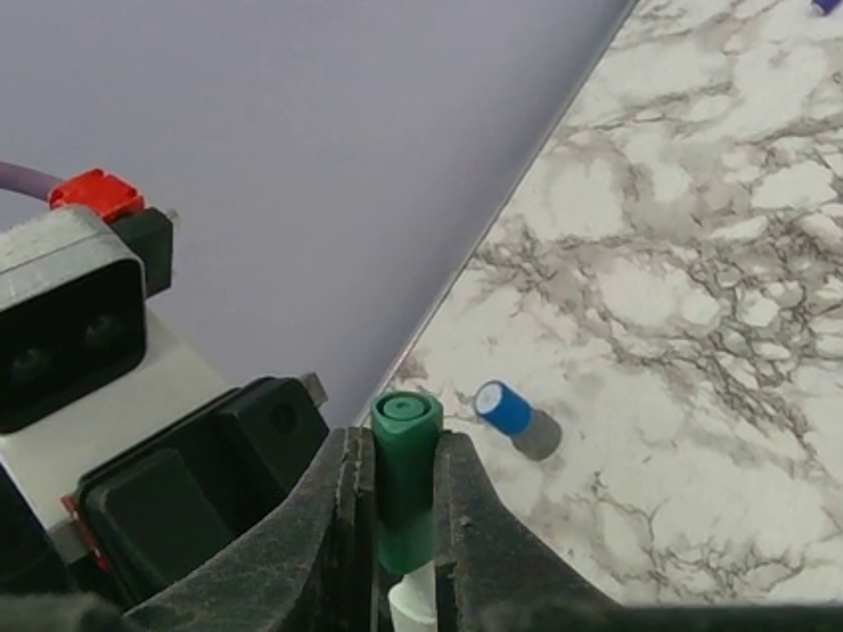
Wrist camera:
**What's the forward offset of the blue cap near (502,406) from the fingertips along the tool axis? Reply in plain English.**
Roughly 0.247 m.

**Align with the blue cap near (502,406): left or right? Reply in plain English.**
Easy: right.

